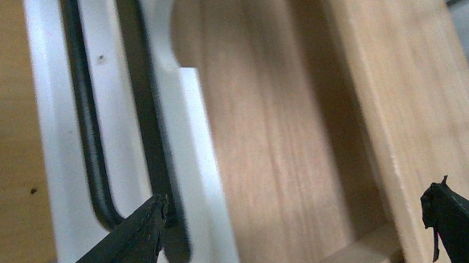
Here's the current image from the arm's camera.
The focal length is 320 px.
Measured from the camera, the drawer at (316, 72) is 32 centimeters away.
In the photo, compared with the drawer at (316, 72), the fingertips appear lower.
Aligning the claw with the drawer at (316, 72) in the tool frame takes 5 centimeters to the right and 5 centimeters down.
